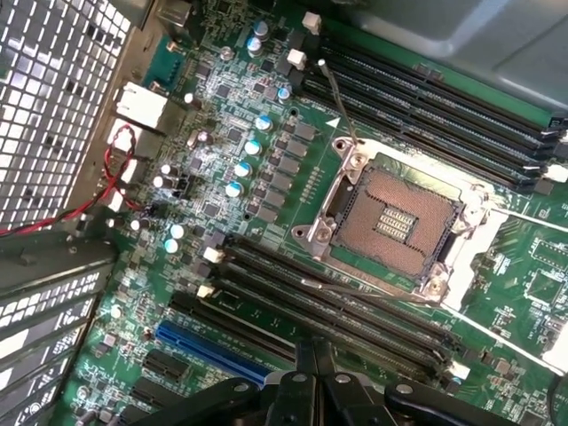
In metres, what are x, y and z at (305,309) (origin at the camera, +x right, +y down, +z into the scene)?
(0.013, 0.054, 0.204)

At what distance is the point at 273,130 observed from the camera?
0.205 m

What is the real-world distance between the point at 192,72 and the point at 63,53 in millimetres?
78

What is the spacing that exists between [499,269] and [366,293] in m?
0.078

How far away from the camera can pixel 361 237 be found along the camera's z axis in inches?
7.96

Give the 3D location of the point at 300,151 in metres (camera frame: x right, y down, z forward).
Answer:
(0.010, -0.037, 0.198)

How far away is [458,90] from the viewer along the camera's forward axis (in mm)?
191

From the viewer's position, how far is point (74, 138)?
16.6 cm

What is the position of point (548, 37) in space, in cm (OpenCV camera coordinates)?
(10.9, -7.4, 14.2)

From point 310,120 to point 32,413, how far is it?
9.28 inches

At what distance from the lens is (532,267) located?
7.78 inches

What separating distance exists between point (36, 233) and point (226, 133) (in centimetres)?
11.2

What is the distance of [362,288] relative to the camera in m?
0.206

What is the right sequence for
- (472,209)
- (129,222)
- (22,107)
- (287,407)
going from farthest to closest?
(129,222), (472,209), (22,107), (287,407)

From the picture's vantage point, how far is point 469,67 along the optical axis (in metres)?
0.188

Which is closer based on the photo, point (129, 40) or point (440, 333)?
point (129, 40)

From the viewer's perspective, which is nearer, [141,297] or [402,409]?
[402,409]

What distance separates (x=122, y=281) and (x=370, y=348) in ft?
0.516

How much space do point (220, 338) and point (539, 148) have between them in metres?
0.211

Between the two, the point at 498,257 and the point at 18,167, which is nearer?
the point at 18,167

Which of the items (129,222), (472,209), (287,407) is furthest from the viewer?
(129,222)

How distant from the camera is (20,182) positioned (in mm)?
147

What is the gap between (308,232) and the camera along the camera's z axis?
0.205m
